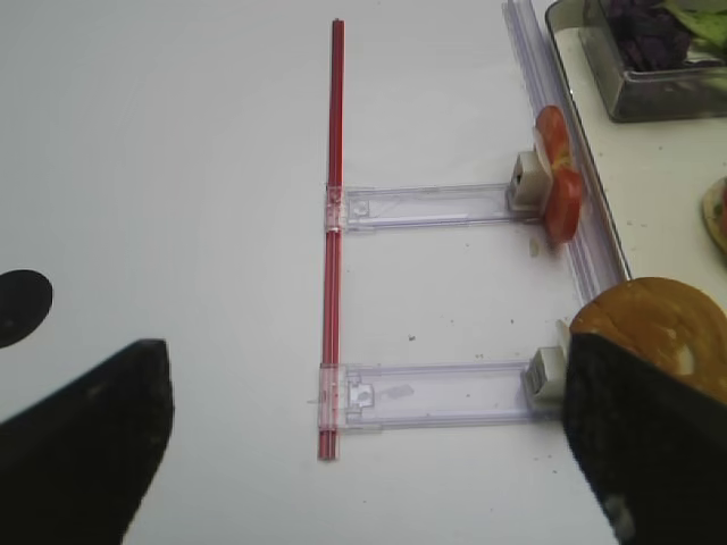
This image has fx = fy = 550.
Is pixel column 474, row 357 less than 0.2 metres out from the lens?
no
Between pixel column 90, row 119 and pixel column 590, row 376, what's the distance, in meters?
about 0.481 metres
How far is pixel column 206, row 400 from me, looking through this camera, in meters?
about 0.337 metres
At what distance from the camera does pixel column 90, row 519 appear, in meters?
about 0.089 metres
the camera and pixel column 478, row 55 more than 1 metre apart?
no
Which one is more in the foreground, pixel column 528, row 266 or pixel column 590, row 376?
pixel column 590, row 376
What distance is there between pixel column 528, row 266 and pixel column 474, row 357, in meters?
about 0.077 metres
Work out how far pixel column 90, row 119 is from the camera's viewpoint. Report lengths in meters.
about 0.478 metres
